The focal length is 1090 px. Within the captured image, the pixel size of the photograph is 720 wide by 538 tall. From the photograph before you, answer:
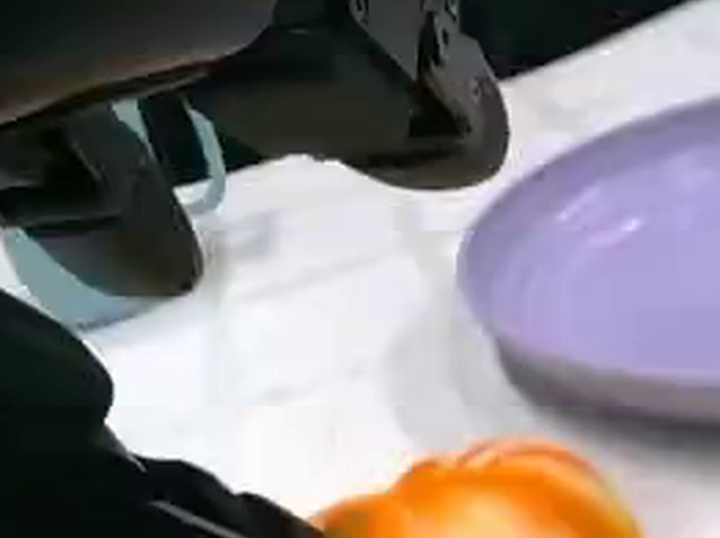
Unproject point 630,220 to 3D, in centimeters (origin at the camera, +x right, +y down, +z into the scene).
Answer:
(9.5, -1.7, 39.1)

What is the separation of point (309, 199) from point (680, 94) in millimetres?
185

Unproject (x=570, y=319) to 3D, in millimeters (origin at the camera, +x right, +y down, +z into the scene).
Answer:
(65, 16, 345)

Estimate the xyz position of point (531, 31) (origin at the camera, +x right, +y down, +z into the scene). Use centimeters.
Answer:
(14.8, -20.7, 96.4)

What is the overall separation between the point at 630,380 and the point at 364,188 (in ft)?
0.935

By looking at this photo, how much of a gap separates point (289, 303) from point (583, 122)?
0.616 ft

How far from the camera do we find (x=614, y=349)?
32.5 cm

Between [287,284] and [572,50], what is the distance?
0.601 metres

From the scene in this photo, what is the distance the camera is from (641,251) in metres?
0.375

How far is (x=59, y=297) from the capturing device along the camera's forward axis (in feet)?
1.504

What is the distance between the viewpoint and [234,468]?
333 mm

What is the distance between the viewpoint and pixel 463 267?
348 millimetres

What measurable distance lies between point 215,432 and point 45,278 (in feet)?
0.453

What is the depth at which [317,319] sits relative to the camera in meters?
0.414

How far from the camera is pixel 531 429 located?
30.7 centimetres

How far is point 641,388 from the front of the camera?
26.5 centimetres

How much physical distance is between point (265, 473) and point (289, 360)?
0.230 feet

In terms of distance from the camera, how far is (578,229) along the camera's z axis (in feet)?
1.284
